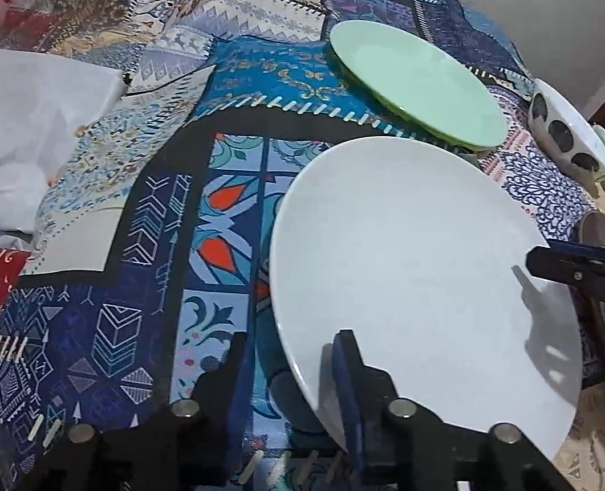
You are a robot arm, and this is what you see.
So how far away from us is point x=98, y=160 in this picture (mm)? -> That's 224 millimetres.
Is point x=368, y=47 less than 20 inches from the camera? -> Yep
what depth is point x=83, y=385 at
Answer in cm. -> 10.8 centimetres from the camera.
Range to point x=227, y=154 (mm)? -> Approximately 185 millimetres.
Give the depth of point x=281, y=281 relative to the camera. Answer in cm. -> It's about 12.5 centimetres away.
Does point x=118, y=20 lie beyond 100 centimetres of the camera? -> Nope
